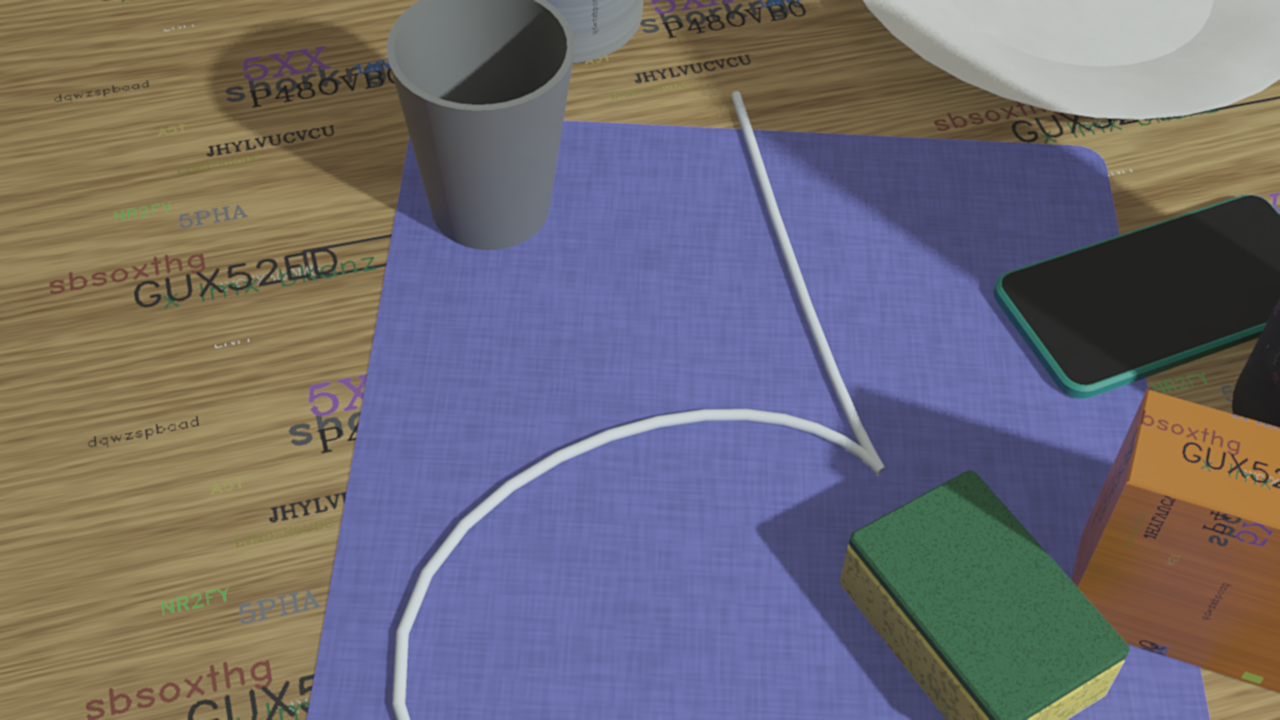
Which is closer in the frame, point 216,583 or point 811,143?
point 216,583

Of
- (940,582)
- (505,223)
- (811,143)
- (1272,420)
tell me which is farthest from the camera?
(811,143)

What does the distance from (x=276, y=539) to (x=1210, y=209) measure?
427 millimetres

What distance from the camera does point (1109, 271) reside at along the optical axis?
71.5 cm

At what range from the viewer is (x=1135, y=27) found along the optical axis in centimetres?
82.0

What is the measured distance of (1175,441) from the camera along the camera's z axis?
55.4cm

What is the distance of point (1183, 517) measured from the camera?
1.794 ft

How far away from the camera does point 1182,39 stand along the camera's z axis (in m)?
0.816

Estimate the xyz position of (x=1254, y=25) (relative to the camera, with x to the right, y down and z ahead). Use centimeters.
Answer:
(30.0, -16.3, 81.3)

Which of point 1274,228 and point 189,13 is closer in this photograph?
point 1274,228

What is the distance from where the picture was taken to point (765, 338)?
27.44 inches

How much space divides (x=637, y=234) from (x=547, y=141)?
7.2 centimetres

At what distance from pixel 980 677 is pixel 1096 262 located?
22.9 centimetres

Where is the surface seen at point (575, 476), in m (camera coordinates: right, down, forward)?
(-0.025, 0.046, 0.652)

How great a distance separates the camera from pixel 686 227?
2.409 feet

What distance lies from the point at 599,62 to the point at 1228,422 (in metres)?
0.362

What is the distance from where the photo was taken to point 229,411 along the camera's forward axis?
0.667 m
